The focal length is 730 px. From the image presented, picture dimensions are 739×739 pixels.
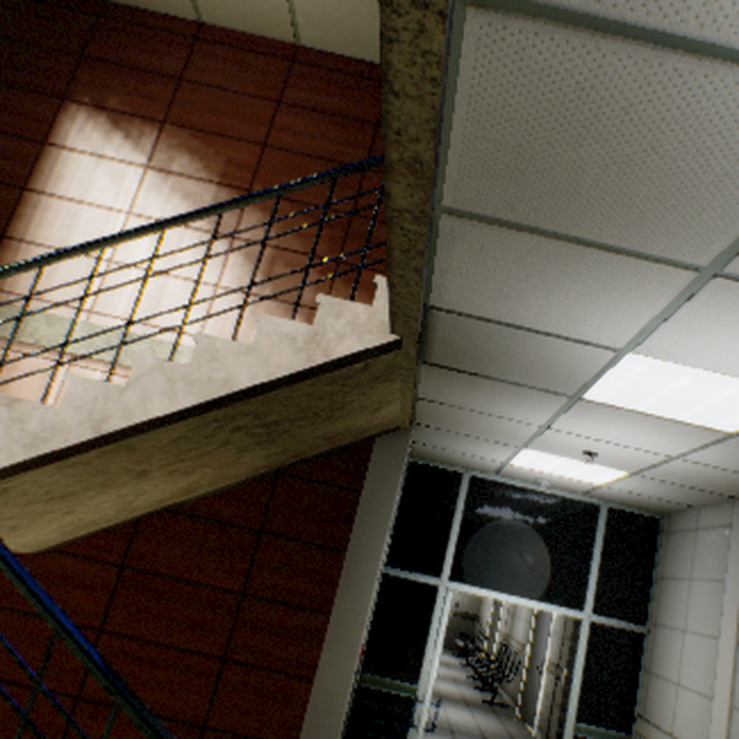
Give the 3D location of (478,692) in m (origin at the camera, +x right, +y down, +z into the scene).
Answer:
(2.34, 6.71, 15.11)

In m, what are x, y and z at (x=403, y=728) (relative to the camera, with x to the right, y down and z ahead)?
(0.39, 3.70, 7.59)

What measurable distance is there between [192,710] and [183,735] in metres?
0.18

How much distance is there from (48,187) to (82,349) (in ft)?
5.44

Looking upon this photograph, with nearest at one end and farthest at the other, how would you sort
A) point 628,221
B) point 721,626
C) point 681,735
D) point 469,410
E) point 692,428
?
point 628,221 → point 692,428 → point 469,410 → point 721,626 → point 681,735

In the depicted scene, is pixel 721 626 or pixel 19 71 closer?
pixel 721 626

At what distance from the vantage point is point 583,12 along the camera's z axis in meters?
1.51

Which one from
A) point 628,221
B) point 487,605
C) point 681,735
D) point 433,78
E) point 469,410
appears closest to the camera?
point 433,78

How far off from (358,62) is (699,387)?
5.26 m

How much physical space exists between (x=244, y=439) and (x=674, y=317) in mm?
2888

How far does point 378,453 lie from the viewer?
20.7 ft

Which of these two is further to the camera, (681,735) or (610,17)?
(681,735)

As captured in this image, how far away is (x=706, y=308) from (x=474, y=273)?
931 millimetres

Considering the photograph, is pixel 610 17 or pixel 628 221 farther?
pixel 628 221

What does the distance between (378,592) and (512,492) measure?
6.02 ft

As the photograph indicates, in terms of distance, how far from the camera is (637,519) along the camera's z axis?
8.01m

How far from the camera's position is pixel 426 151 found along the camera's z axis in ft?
6.71

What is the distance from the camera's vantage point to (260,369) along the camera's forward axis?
376 centimetres

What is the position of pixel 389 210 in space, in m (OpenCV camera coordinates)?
(0.08, -0.54, 2.45)

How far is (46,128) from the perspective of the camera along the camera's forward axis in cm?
728

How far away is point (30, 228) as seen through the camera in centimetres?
701

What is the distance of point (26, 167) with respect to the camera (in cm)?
718

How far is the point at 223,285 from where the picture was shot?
6.80 meters
